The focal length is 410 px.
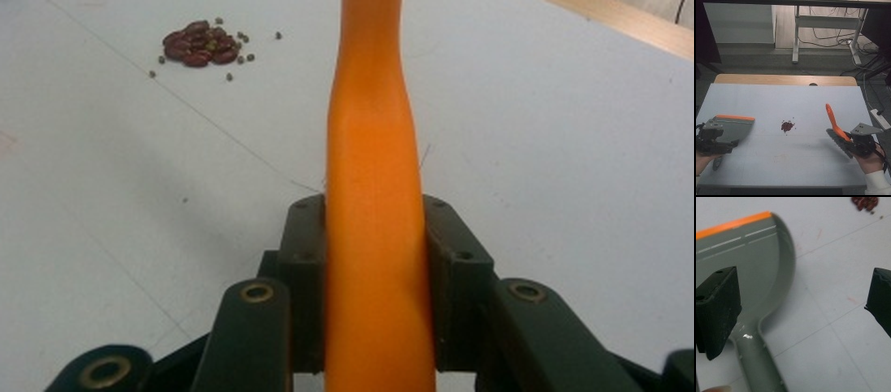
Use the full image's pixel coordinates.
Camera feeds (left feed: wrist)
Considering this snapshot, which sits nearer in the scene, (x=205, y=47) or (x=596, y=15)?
(x=205, y=47)

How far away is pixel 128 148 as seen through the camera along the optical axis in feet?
0.746

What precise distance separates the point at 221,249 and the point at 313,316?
13.3 centimetres

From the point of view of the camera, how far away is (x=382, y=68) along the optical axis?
109 millimetres

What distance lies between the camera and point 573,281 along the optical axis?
0.210 meters

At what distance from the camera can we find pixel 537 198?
0.779ft

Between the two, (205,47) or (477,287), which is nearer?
(477,287)

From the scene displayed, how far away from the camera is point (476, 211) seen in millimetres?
228

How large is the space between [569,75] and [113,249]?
322 mm

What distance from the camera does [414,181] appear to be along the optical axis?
0.312 ft

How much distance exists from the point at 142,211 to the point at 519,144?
225mm

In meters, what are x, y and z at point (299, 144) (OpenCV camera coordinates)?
(-0.028, -0.031, 0.242)

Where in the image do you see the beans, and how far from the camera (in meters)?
[201, 41], 0.278 meters

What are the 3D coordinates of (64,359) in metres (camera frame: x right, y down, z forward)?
(-0.119, 0.069, 0.162)

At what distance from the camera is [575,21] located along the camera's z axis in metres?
0.350

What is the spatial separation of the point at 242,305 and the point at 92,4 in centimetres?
33.4

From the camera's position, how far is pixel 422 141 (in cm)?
25.4

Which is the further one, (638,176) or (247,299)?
(638,176)
